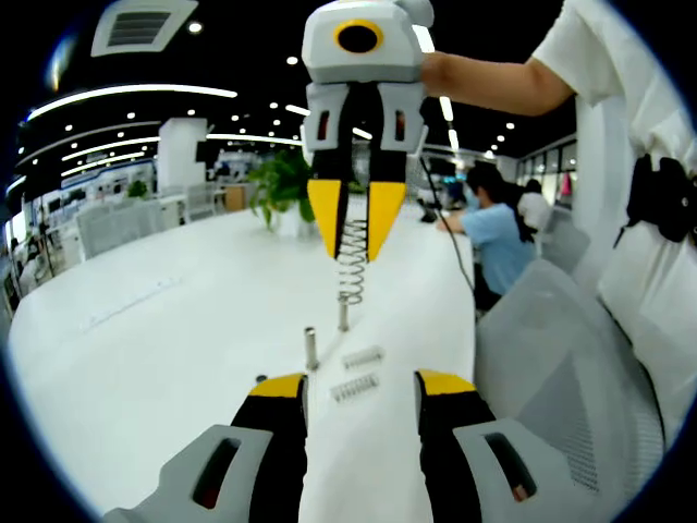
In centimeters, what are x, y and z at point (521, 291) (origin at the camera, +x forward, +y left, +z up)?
(28.6, -25.0, -3.8)

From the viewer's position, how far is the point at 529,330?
0.229 metres

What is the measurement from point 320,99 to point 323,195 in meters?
0.076

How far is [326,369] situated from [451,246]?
67.2 cm

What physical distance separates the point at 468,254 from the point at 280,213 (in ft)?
2.096

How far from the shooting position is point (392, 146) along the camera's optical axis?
0.419ft

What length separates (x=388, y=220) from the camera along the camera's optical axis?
0.129 m

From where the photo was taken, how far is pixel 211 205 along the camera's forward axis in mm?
2665

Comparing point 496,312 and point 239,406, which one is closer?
point 239,406

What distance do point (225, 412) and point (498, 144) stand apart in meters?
7.033

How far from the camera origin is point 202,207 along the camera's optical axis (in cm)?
253.9

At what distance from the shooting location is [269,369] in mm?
242

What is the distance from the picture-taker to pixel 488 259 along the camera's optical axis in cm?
97.2

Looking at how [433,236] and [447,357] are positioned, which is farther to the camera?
[433,236]

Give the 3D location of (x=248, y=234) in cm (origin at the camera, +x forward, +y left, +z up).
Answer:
(75.5, 38.3, 11.3)

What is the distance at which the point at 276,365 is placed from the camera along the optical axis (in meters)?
0.251

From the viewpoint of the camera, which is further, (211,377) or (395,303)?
(395,303)

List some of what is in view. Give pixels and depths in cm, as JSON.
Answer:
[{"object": "metal pin", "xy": [343, 316], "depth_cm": 31.8}]
